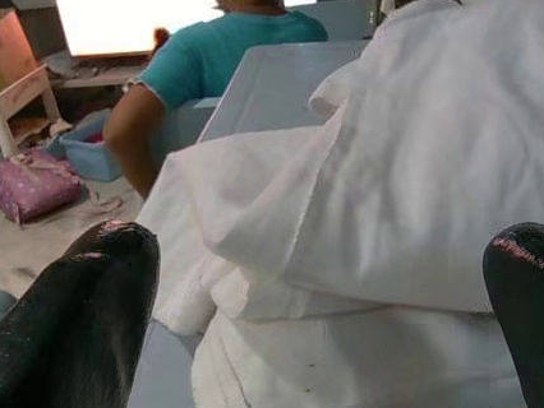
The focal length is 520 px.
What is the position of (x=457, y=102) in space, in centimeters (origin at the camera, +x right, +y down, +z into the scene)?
(7.3, -4.0, 20.2)

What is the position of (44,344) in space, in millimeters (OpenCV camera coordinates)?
(-27, 17, 62)

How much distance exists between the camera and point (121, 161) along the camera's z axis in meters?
0.893

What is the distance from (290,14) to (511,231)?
3.106 feet

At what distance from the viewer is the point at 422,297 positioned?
0.161 metres

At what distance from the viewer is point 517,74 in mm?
205

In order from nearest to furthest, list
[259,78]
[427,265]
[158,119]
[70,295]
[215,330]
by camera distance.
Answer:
1. [70,295]
2. [427,265]
3. [215,330]
4. [259,78]
5. [158,119]

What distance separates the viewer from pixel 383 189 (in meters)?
0.172

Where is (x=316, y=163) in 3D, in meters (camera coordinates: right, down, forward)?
(0.015, -0.014, 0.179)

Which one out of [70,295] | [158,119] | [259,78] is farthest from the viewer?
[158,119]

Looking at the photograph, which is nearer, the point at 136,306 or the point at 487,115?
the point at 136,306

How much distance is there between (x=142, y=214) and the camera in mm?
279

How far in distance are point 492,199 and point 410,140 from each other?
4.1 centimetres

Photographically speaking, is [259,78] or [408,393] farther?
[259,78]

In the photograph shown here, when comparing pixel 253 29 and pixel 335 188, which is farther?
pixel 253 29

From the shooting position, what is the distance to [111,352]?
79 mm

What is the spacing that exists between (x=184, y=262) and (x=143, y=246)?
0.169 meters

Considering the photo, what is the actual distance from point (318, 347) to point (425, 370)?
37 mm

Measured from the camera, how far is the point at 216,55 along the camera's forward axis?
927 millimetres

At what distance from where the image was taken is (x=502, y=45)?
22.3 centimetres

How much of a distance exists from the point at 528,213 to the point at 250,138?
11.8 centimetres

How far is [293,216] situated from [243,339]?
5.7 centimetres

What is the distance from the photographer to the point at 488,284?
0.364 feet
